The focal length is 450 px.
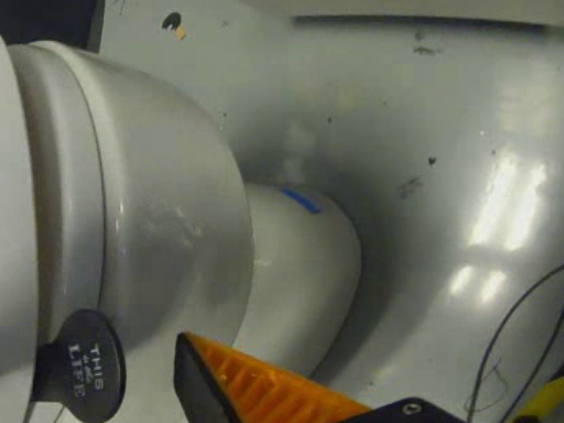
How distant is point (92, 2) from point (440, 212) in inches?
38.97

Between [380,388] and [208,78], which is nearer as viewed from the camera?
[380,388]

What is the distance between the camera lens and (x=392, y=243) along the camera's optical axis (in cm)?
45.9

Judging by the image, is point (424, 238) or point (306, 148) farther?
point (306, 148)

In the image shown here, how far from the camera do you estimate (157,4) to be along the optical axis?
26.82 inches

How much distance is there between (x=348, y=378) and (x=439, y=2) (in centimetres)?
41.6

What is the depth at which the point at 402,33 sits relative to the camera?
45.8cm

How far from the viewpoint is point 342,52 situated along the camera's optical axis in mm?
499

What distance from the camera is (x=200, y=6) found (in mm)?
619

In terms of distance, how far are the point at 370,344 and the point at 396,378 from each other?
0.179 ft

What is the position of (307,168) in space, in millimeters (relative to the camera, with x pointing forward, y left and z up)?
(522, -31, 55)

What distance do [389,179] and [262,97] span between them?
0.209 m

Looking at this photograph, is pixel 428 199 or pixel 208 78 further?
pixel 208 78

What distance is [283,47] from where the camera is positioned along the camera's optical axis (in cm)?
54.3

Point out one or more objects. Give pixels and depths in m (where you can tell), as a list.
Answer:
- grey floor (421, 101): 0.450 m
- toilet bowl (146, 194)

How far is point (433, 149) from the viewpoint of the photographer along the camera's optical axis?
0.443 metres

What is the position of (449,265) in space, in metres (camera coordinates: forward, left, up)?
(0.422, -0.173, -0.062)

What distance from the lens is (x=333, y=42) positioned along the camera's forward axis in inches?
19.89
